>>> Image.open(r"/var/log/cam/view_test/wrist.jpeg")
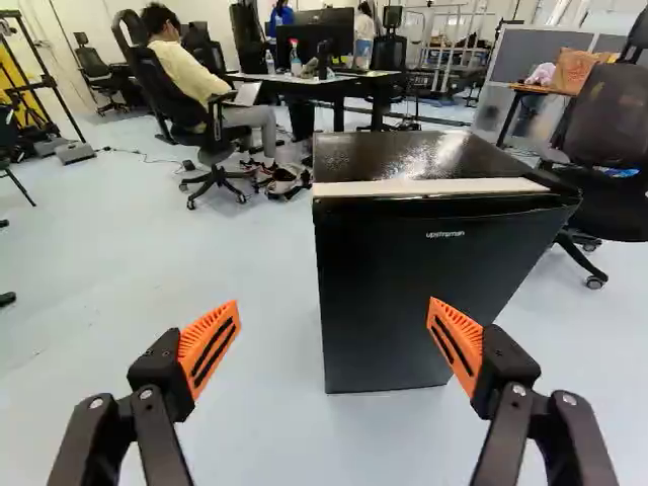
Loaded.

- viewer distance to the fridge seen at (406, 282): 50.9 cm
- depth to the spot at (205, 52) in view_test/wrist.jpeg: 209.7 cm
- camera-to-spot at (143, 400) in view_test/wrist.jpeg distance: 9.9 cm
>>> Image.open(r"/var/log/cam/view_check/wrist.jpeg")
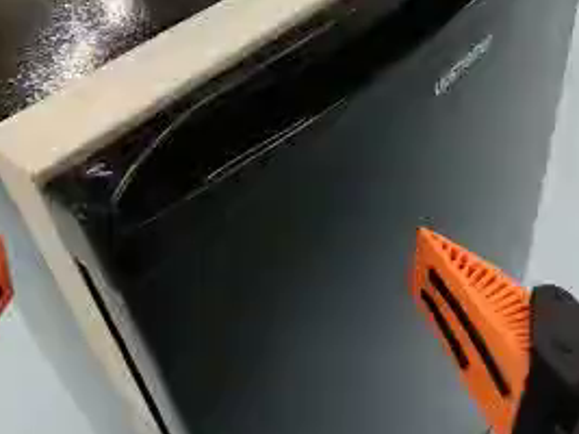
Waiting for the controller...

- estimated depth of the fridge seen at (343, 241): 26.7 cm
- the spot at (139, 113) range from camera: 18.0 cm
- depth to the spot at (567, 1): 40.8 cm
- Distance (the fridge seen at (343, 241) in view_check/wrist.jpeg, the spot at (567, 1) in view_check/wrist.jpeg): 29.3 cm
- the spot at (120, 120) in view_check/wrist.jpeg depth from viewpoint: 17.6 cm
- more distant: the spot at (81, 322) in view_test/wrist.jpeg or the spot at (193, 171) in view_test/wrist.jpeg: The spot at (193, 171) in view_test/wrist.jpeg
